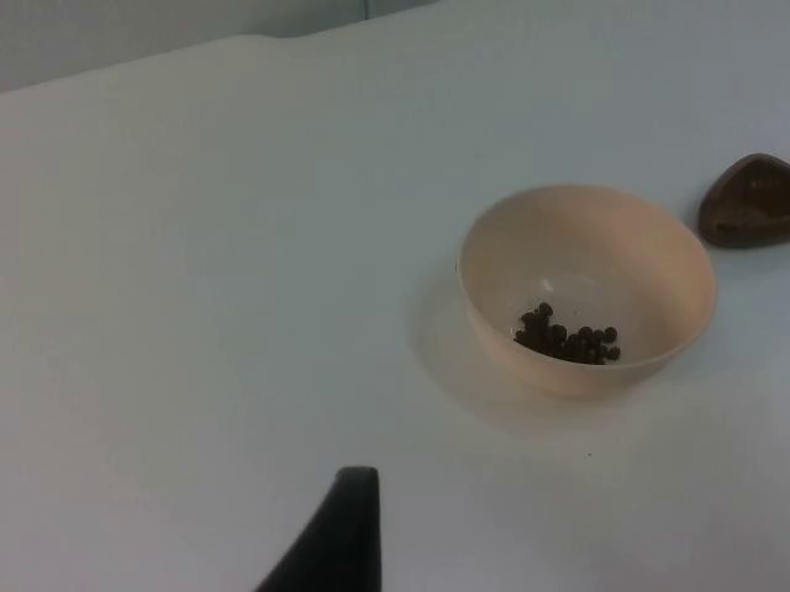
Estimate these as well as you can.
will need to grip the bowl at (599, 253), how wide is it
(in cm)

14.6 cm

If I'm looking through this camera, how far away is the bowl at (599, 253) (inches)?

19.8 in

